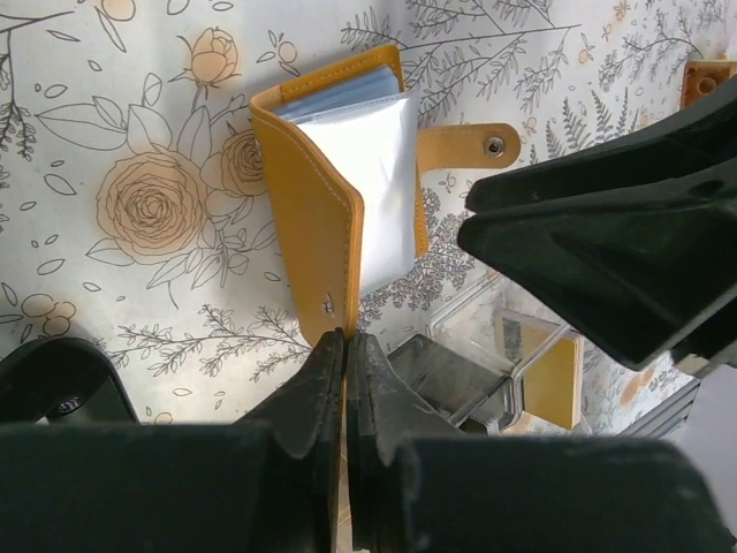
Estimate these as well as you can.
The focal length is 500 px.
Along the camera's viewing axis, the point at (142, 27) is 15.7 centimetres out.
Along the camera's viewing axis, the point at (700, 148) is 17.7 centimetres out.
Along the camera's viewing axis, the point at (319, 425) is 7.7 centimetres out.
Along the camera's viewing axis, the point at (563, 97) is 30.6 centimetres out.
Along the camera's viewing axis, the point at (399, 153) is 19.7 centimetres out.
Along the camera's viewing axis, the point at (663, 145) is 17.9 centimetres out.
